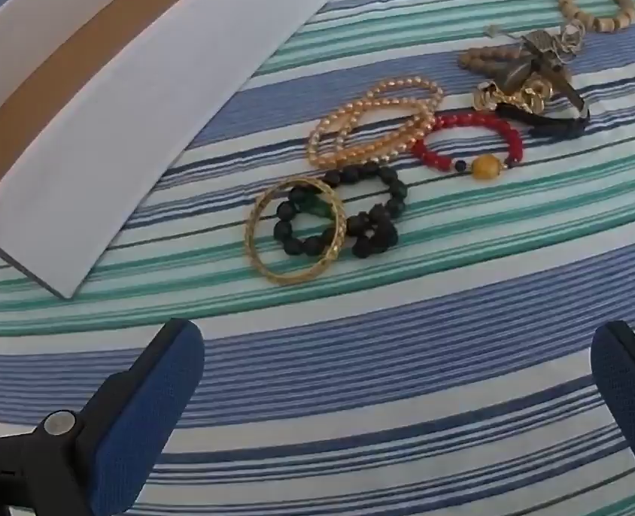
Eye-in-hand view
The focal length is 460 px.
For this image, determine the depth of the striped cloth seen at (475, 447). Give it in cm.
21.3

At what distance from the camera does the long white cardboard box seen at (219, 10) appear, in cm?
30.5

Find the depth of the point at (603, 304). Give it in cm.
22.9

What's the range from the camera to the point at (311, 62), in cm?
36.8

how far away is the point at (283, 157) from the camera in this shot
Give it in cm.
32.3

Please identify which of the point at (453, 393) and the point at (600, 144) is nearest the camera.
point at (453, 393)

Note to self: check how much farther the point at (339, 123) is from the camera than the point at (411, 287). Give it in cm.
6.5

